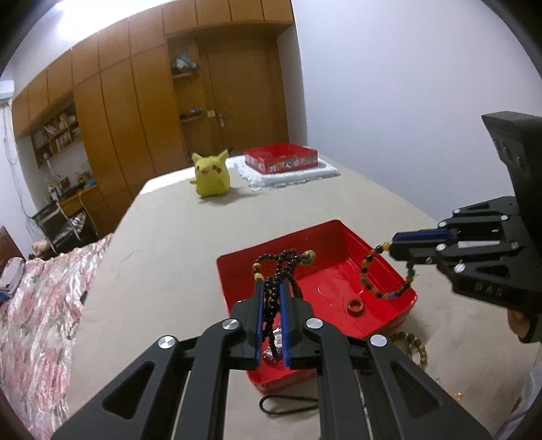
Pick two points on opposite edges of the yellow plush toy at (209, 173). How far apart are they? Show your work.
Physical size: about 11.1 cm
Opposite edges: (195, 174), (228, 172)
Apparent size = sqrt((228 - 195)^2 + (174 - 172)^2) = 33 px
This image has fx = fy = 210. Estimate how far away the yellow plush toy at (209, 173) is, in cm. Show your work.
Distance = focal length * physical size / apparent size = 210 * 11.1 / 33 = 70.6 cm
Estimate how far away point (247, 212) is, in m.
0.595
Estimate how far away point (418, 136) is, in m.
0.856
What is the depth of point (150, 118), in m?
1.542
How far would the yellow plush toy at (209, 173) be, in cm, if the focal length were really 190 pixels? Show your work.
Distance = focal length * physical size / apparent size = 190 * 11.1 / 33 = 63.9 cm
